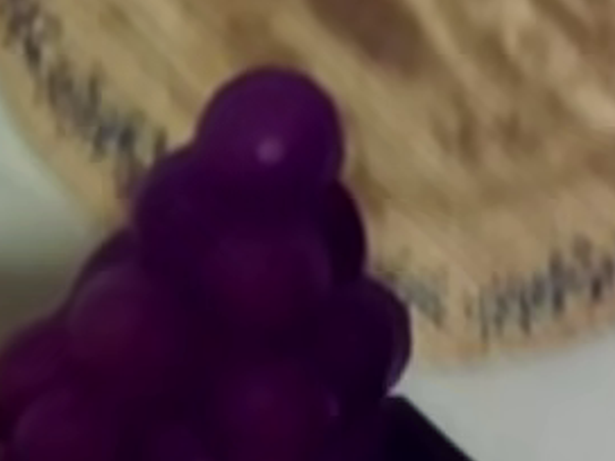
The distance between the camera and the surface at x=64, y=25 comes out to 28.3cm.
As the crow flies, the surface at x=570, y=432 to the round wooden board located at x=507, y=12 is 14.9cm.
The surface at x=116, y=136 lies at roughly 28.8cm from the camera.
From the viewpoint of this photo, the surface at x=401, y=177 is 29.1cm away.
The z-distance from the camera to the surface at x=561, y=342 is 29.8cm.
